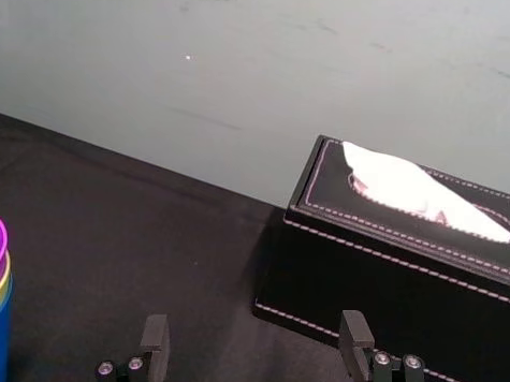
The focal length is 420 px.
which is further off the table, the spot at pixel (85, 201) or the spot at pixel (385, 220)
spot at pixel (385, 220)
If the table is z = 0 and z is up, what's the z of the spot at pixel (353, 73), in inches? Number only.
3.3
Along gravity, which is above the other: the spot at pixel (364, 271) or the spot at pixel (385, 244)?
spot at pixel (385, 244)
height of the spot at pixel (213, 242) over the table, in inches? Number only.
0.0
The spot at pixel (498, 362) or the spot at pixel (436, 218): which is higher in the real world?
spot at pixel (436, 218)
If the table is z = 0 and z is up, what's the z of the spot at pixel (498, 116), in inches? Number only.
3.2
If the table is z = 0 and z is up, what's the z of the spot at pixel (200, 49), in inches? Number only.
2.2
